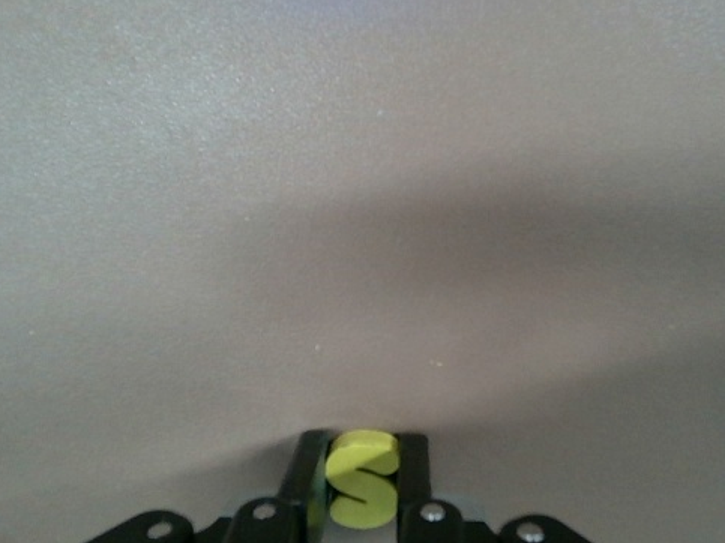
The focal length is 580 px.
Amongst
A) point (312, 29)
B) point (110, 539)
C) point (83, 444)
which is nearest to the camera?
point (110, 539)

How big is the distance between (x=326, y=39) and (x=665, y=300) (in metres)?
0.109

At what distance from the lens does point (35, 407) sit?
0.162 metres

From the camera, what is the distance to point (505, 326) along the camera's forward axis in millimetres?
150

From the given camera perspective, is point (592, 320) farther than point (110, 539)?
Yes

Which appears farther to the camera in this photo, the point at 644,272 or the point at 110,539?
the point at 644,272

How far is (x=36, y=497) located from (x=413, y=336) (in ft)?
0.370

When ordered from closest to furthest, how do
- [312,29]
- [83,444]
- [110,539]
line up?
1. [110,539]
2. [312,29]
3. [83,444]

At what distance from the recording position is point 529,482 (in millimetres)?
156

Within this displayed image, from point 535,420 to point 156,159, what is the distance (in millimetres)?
119

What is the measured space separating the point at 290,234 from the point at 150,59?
54 millimetres

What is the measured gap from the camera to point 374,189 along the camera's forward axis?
0.479 ft

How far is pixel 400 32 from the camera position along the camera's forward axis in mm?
139

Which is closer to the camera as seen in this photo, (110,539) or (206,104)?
(110,539)

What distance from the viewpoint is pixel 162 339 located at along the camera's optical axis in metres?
0.156

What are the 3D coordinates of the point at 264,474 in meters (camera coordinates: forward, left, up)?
(0.161, 0.026, -0.055)

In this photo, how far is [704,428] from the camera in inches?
5.93

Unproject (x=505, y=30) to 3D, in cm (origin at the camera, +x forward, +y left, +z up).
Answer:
(13.7, -3.5, 5.8)

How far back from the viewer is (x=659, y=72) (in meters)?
0.136

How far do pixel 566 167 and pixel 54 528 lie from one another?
16.9 centimetres

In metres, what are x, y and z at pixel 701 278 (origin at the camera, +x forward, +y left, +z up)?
(0.144, -0.088, -0.002)

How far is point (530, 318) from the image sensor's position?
0.149 meters

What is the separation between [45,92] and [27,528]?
118 mm
